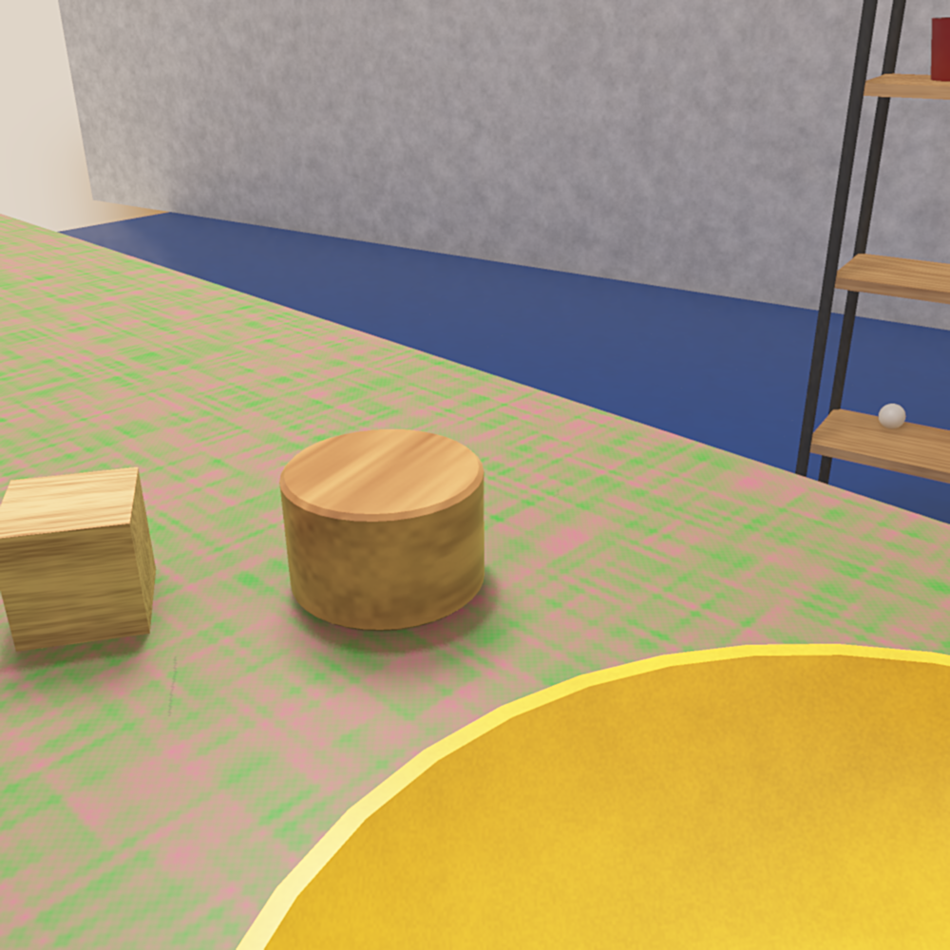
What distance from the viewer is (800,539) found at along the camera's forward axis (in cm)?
28.7

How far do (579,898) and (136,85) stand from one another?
518.2 centimetres

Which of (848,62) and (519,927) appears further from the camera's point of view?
(848,62)

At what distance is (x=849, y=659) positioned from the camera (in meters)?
0.167

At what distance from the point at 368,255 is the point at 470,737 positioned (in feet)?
13.355

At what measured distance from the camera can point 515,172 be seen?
3.779 m

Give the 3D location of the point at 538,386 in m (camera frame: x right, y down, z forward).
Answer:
(0.173, -0.243, 2.753)

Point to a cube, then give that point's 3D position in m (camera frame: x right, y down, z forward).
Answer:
(76, 559), at (-0.093, 0.020, 0.236)

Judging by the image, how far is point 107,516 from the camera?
0.782 ft

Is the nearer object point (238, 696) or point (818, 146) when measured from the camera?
point (238, 696)

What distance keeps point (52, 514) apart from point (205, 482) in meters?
0.086

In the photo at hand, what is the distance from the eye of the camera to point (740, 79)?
3.208m

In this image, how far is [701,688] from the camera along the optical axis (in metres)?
0.166

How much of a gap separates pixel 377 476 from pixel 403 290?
11.287 ft

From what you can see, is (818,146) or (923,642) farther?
(818,146)

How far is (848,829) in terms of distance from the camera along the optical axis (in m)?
0.163

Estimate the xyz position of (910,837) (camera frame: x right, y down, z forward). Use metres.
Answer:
(0.070, 0.058, 0.161)

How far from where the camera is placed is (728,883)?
0.159m
